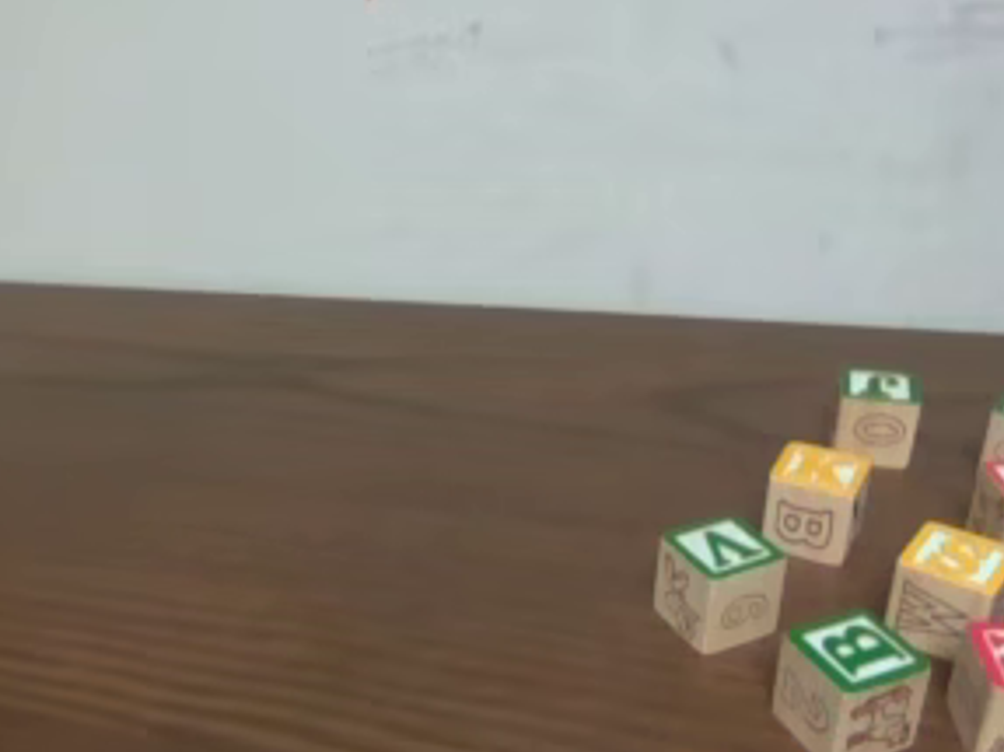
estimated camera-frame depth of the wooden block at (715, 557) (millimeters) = 365
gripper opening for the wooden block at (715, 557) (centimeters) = 4.0
